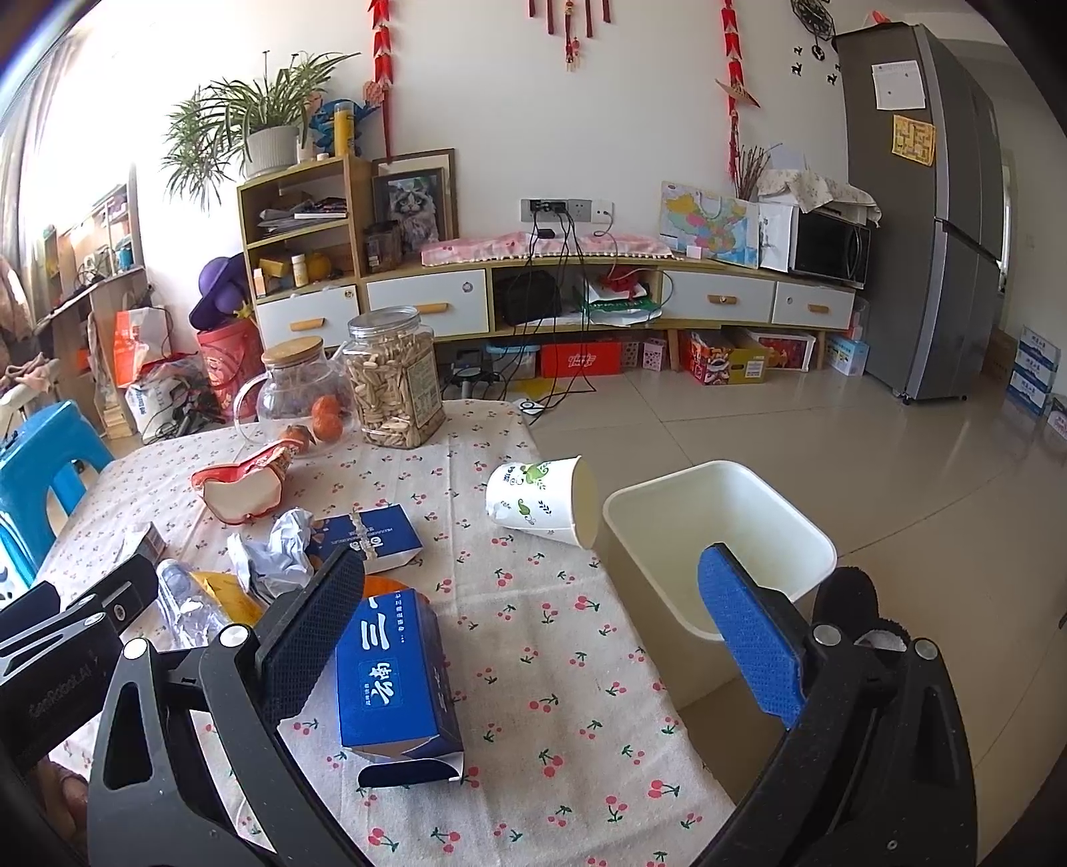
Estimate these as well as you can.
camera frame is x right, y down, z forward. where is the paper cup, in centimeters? (1.2, 4.6, 30.0)
